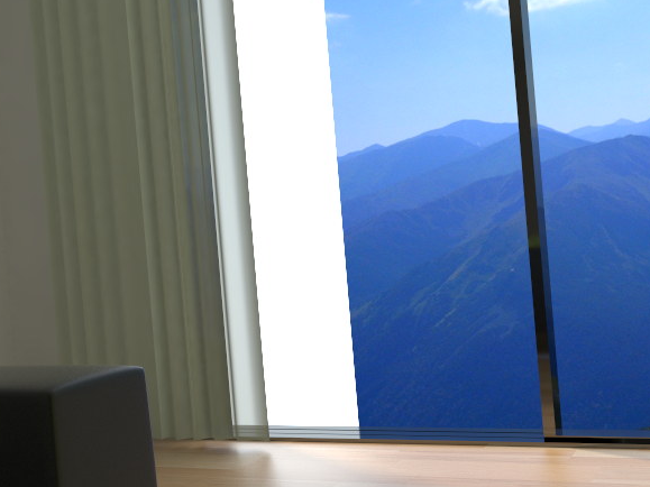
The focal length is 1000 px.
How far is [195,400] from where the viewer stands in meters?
3.97

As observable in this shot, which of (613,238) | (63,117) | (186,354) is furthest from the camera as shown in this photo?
(613,238)

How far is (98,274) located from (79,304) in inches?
6.2

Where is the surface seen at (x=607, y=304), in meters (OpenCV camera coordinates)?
(2.66, 0.57, 9.41)

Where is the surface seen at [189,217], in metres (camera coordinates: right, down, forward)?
(-0.54, -0.11, 3.98)

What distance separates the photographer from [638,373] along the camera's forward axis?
9.35 m

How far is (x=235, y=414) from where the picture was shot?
3888 millimetres

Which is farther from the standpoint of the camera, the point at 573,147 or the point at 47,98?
the point at 573,147

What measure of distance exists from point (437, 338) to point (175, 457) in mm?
6164

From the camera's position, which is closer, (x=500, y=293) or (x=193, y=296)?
(x=193, y=296)

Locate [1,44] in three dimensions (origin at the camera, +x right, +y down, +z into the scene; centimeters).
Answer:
(-147, -91, 449)

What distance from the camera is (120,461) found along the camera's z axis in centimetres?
161

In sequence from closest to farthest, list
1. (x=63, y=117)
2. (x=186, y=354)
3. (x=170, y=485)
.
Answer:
(x=170, y=485) → (x=186, y=354) → (x=63, y=117)

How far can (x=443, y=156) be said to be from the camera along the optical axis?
971 cm

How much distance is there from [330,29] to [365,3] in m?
0.44

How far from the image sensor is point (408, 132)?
9.72 metres

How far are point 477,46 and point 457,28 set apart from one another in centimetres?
26

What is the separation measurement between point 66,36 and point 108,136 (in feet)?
1.57

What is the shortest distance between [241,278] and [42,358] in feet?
3.92

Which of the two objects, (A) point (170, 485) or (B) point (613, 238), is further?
(B) point (613, 238)

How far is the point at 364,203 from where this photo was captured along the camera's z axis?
9680 mm

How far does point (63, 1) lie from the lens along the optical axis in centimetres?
416

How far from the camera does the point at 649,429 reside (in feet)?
30.6
